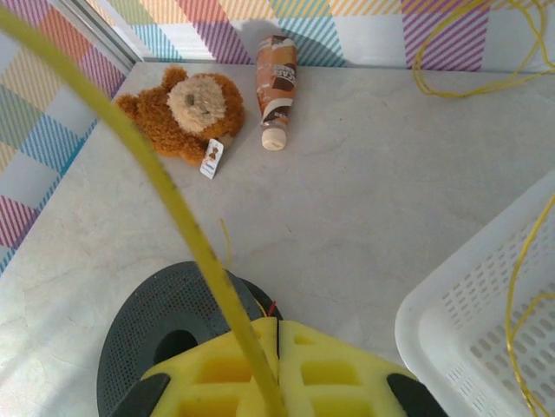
If someone pokes the left side of the small bottle located at x=276, y=56 from the camera's perspective, does it slide closer or farther with respect to the brown teddy bear? farther
Which piece, right or left, would the small bottle located at x=276, y=56 land in if the picture were sliced top to bottom at a point between the small bottle located at x=276, y=56 and the brown teddy bear? right
If this image were split down the middle into two tiles, which tile would hold the part of the white slotted basket located at x=449, y=329, right or left? right
